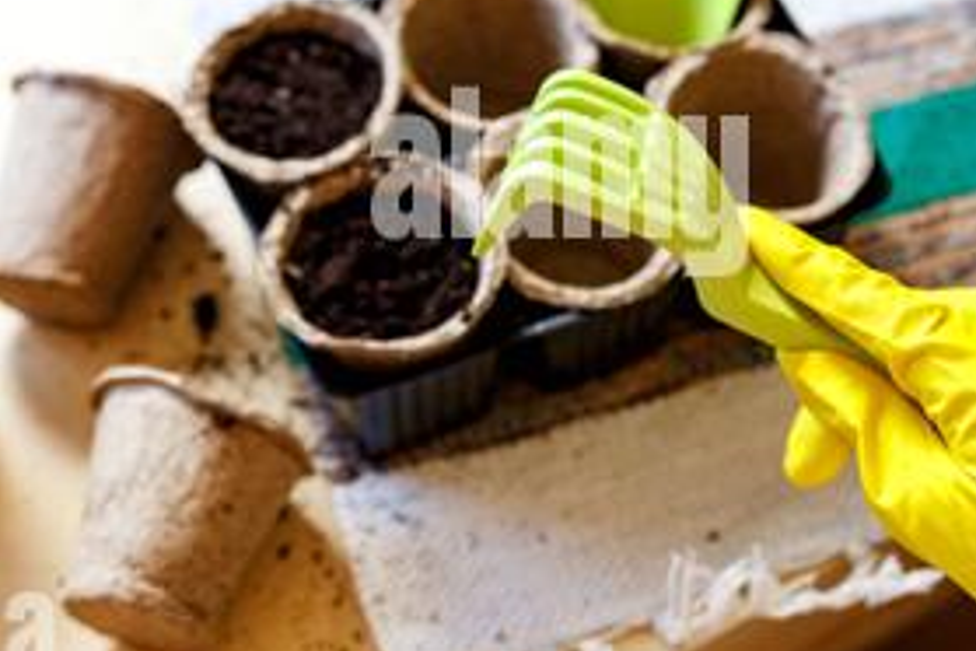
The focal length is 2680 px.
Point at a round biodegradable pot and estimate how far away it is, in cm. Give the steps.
Location: (173, 509)
Opposite edges: (138, 645), (201, 397)
Span in pixels = sqrt((201 - 138)^2 + (645 - 397)^2) = 256 px
True span: about 7.4 cm
Depth = focal length * true span / span in pixels = 2680 * 7.4 / 256 = 77.5 cm
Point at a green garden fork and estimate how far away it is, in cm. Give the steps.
Location: (648, 201)
Opposite edges: (529, 113), (872, 365)
Span in pixels = sqrt((872 - 529)^2 + (365 - 113)^2) = 426 px
True span: about 10.6 cm
Depth = focal length * true span / span in pixels = 2680 * 10.6 / 426 = 66.7 cm
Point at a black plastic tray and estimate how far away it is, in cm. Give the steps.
Location: (501, 334)
Opposite edges: (327, 397), (879, 173)
Span in pixels = sqrt((879 - 327)^2 + (397 - 173)^2) = 596 px
True span: about 18.0 cm
Depth = focal length * true span / span in pixels = 2680 * 18.0 / 596 = 80.9 cm
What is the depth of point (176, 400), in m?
0.78
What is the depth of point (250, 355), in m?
0.85
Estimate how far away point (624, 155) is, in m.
0.67
